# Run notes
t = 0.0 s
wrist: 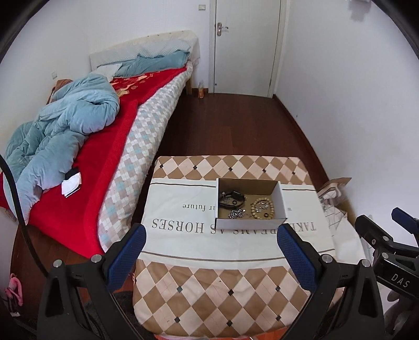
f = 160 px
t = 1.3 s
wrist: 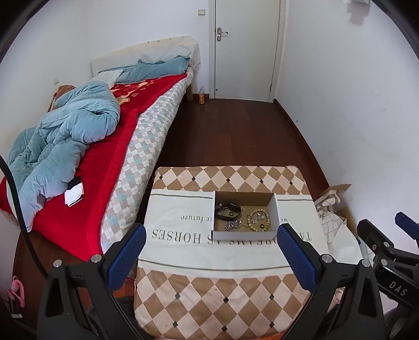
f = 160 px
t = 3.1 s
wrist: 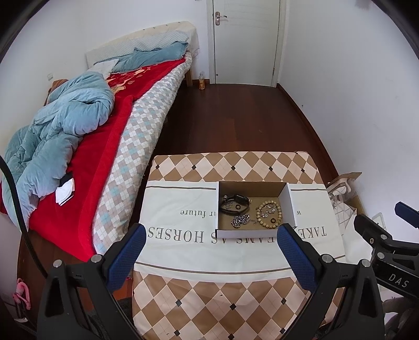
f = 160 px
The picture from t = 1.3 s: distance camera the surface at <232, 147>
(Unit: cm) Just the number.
138.5
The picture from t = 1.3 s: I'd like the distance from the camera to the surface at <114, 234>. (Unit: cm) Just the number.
41.0
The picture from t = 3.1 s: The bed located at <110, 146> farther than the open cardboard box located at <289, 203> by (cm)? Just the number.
15.4
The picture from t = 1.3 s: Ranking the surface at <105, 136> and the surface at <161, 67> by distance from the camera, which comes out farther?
surface at <161, 67>
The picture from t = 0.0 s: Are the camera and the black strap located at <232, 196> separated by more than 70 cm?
No
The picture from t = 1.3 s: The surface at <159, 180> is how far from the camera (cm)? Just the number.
55.9
